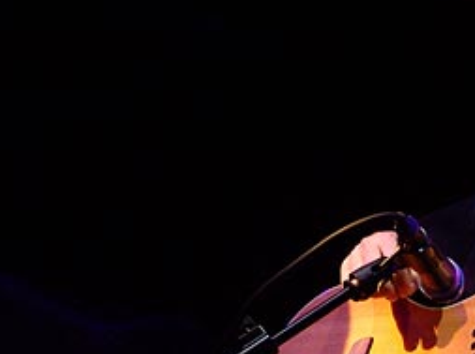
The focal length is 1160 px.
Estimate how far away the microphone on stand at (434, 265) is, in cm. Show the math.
Endpoints: (407, 213), (441, 306)
True size ≈ 21.1 cm
Size in the image = √((441 - 407)² + (306 - 213)²) = 99 px
Depth = focal length × true size / size in the image = 1160 × 21.1 / 99 = 247.2 cm
